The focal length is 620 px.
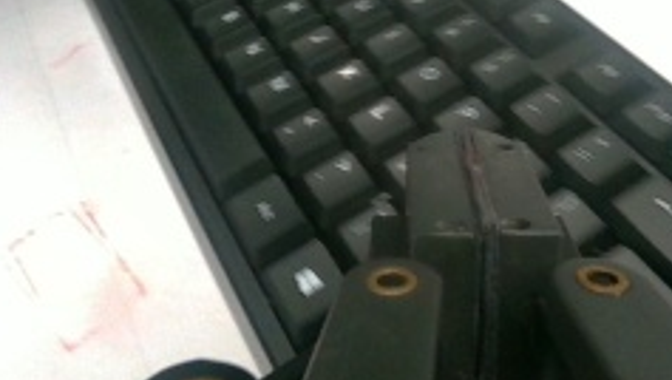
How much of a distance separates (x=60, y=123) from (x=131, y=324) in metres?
0.084

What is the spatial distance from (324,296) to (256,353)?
0.028 metres

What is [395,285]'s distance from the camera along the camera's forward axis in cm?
7.1

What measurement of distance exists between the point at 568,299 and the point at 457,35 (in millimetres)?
128

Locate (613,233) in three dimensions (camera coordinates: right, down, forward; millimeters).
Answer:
(66, 10, 140)

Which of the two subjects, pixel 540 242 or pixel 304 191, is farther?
pixel 304 191

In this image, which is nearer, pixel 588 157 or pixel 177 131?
pixel 588 157

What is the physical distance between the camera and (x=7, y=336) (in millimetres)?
175

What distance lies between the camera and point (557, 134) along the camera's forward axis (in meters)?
0.154

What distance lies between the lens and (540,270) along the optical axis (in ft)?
0.246

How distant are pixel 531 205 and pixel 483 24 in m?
0.116

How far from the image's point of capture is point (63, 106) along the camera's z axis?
22.2cm

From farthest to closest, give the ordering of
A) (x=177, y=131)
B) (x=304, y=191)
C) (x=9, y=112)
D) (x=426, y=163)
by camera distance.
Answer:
1. (x=9, y=112)
2. (x=177, y=131)
3. (x=304, y=191)
4. (x=426, y=163)

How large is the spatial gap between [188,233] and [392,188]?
0.063m

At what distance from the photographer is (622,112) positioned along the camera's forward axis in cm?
15.3

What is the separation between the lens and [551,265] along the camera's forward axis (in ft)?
0.244

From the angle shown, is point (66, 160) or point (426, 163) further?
point (66, 160)

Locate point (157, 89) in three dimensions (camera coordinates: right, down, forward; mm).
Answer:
(-55, -32, 198)

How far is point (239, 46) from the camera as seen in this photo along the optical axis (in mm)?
196

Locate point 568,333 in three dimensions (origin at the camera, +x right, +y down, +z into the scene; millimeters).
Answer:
(25, 15, 64)

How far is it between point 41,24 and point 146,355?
0.505ft

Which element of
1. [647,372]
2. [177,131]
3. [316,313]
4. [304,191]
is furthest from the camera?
[177,131]

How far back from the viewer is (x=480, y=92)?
0.557ft
